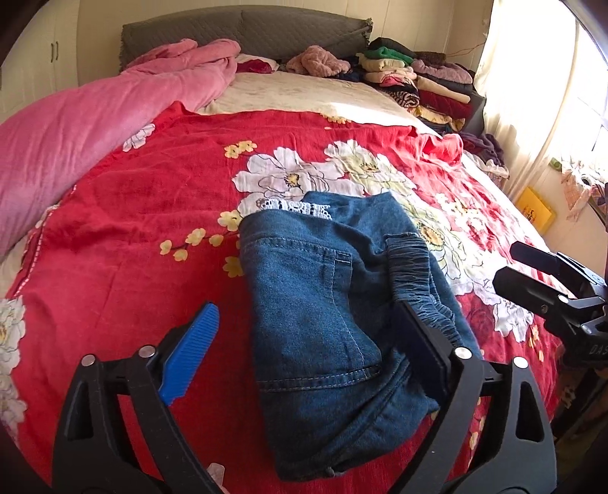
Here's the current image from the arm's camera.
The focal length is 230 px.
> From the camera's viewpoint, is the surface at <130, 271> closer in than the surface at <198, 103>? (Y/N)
Y.
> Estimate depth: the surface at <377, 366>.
117 millimetres.
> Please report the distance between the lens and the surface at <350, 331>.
136 millimetres.
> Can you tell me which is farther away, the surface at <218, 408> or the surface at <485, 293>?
The surface at <485, 293>.
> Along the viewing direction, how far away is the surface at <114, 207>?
217 millimetres.
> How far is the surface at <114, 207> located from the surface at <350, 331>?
292 millimetres.
